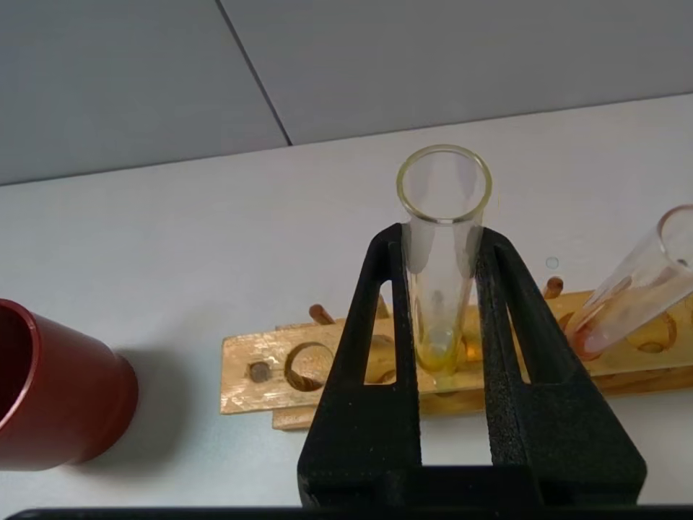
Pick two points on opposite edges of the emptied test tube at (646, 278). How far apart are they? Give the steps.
Physical size ~ 1.8 cm
Endpoints: (629, 252), (666, 308)
Size in pixels = sqrt((666 - 629)**2 + (308 - 252)**2) = 67 px
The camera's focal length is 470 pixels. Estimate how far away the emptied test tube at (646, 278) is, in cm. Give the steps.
Depth = focal length * physical size / size in pixels = 470 * 1.8 / 67 = 12.6 cm
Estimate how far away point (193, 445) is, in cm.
28.8
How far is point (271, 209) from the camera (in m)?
0.362
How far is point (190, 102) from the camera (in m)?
0.333
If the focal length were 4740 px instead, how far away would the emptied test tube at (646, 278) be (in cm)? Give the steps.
Depth = focal length * physical size / size in pixels = 4740 * 1.8 / 67 = 127.3 cm
